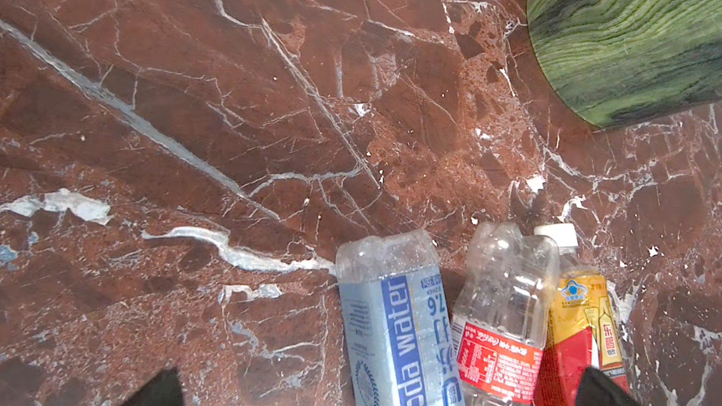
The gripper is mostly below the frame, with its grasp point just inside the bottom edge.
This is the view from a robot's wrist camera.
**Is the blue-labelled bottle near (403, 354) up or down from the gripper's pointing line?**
Move down.

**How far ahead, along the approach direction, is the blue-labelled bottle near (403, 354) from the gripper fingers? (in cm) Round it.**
Approximately 9 centimeters.

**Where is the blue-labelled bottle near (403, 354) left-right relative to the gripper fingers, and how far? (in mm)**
Just about 16 millimeters right.

